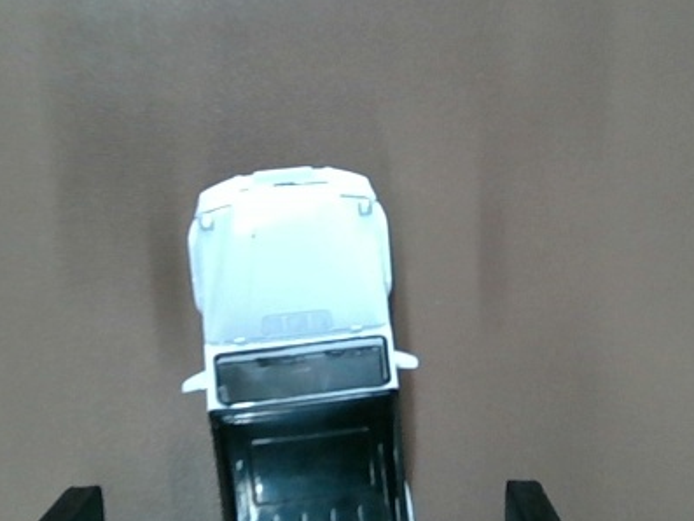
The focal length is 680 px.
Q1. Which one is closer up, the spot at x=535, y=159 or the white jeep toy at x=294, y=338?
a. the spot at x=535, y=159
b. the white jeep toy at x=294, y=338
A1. b. the white jeep toy at x=294, y=338

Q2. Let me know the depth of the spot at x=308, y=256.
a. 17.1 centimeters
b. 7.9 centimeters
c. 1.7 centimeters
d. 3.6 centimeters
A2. a. 17.1 centimeters

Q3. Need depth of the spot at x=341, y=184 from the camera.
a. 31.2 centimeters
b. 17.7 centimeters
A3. b. 17.7 centimeters

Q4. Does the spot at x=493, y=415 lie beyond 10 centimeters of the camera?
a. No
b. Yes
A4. b. Yes

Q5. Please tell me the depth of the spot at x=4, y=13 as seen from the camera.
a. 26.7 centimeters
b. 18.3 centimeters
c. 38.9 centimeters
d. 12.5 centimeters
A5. b. 18.3 centimeters

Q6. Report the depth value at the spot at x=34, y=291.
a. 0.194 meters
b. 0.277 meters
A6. a. 0.194 meters

